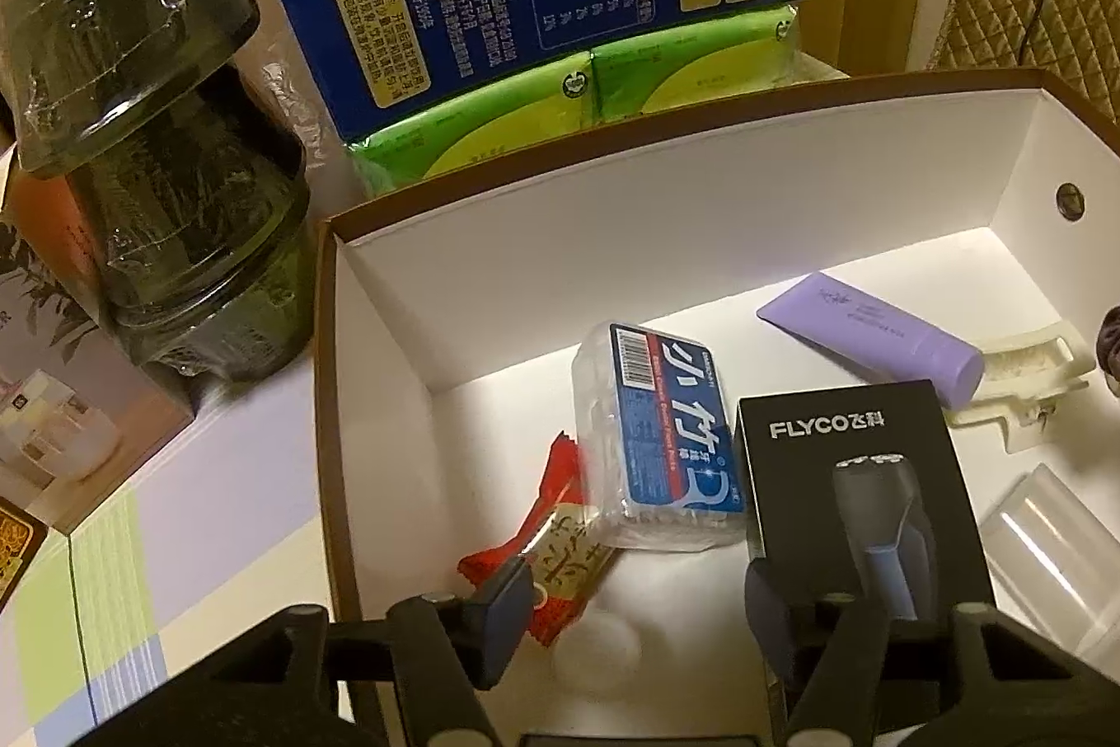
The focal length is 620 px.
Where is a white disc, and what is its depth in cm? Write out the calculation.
Location: (596, 651)
Opposite edges: (569, 627), (625, 683)
Span in the image = sqrt((625 - 569)**2 + (683 - 627)**2) = 79 px
Actual span ~ 3.0 cm
Depth = focal length * actual span / span in the image = 620 * 3.0 / 79 = 23.5 cm
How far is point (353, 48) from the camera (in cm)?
21.2
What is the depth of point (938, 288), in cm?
29.9
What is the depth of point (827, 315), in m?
0.265
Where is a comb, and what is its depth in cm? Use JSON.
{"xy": [1024, 379], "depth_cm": 24.0}
